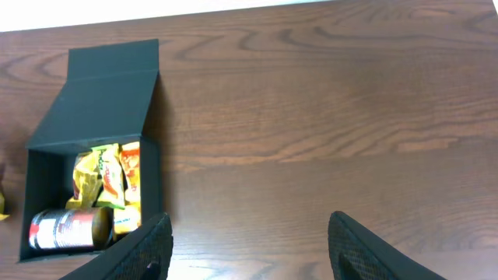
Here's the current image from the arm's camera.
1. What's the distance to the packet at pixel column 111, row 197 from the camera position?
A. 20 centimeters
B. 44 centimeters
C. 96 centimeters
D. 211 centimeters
B
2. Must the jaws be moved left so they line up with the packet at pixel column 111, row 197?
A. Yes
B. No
A
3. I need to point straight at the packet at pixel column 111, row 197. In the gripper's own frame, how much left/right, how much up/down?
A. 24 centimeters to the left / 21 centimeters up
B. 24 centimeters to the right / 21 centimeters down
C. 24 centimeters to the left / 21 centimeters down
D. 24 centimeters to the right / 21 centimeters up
C
